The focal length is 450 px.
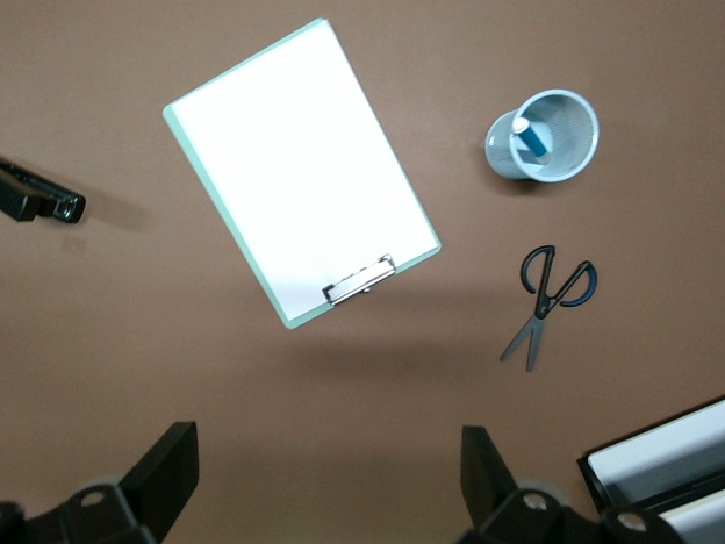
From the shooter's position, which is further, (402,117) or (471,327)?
(471,327)

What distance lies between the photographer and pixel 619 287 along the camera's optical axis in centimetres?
56.6

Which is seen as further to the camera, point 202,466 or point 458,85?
point 202,466

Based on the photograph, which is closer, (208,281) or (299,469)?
(208,281)

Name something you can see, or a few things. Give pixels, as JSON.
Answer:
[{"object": "blue marker", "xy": [526, 134]}]

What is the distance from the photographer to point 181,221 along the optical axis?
556 millimetres

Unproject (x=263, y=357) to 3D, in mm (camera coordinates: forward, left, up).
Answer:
(582, 128, -110)

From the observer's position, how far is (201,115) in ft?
1.76

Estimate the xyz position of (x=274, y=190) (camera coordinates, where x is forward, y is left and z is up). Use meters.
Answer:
(0.549, 0.107, 0.100)

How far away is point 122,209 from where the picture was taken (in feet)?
1.82

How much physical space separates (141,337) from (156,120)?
0.896ft

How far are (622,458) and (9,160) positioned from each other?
2.816 feet

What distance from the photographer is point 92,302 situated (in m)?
0.57

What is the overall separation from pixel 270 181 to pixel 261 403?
28.7 centimetres

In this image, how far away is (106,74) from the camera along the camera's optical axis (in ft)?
1.74

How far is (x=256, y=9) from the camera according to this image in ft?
1.70

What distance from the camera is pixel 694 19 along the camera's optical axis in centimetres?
51.8

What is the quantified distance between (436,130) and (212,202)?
0.940 feet
